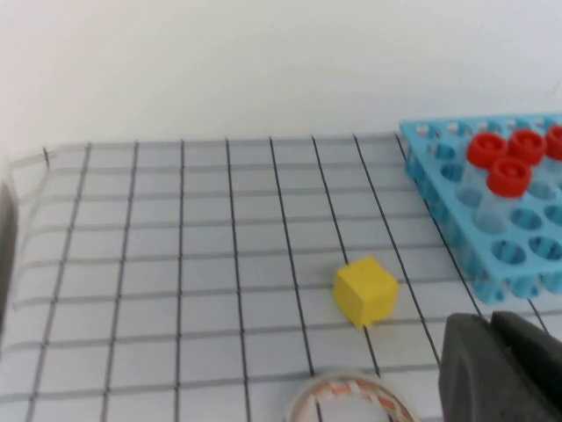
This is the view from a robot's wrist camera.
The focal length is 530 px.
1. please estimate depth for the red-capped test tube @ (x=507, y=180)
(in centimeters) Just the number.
46.9
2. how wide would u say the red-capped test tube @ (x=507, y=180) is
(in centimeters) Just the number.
2.8
